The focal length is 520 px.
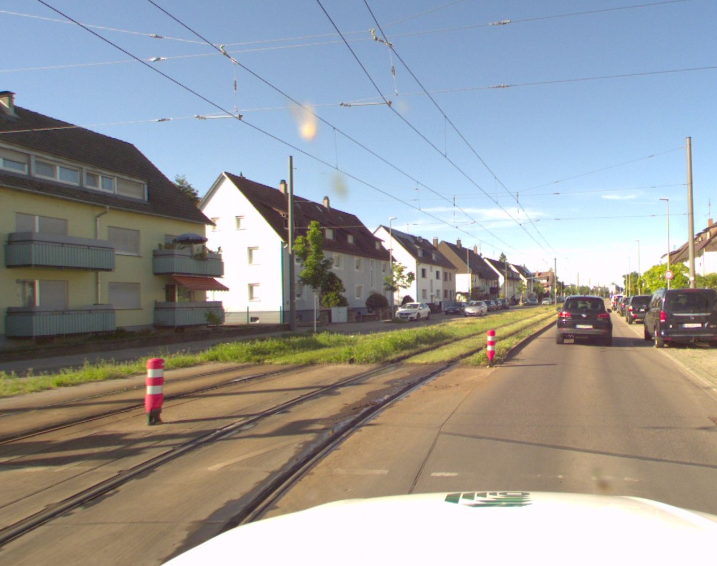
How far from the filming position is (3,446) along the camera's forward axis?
6.56 metres

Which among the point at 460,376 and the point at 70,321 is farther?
the point at 70,321

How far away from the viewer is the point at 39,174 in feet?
88.0

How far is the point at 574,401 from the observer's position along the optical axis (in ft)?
23.8

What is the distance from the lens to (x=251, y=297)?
1704 inches

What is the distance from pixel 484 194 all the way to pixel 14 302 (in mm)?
21692

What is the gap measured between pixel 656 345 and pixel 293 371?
1080 cm

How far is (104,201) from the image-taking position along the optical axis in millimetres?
28671

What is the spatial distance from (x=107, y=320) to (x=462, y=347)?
18585 mm

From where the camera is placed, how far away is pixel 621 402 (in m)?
6.96

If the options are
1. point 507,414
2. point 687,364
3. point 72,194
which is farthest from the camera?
point 72,194

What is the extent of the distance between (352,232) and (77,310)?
3078 cm

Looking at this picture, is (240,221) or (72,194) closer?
(72,194)

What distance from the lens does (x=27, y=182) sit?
84.6 ft

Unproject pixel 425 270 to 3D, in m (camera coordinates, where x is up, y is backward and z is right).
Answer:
(1.65, -72.57, 9.87)

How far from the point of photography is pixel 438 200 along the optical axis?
2911cm

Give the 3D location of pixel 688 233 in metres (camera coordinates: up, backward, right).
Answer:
(2.67, -24.44, 17.56)

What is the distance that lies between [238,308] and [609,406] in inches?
1523

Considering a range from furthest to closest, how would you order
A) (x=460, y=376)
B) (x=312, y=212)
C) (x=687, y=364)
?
(x=312, y=212) > (x=687, y=364) > (x=460, y=376)

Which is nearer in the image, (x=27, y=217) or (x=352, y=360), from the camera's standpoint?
(x=352, y=360)

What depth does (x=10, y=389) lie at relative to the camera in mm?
10506

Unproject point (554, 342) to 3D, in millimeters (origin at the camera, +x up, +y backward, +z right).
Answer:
(-1932, -15993, 6470)

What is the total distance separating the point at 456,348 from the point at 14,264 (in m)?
19.0
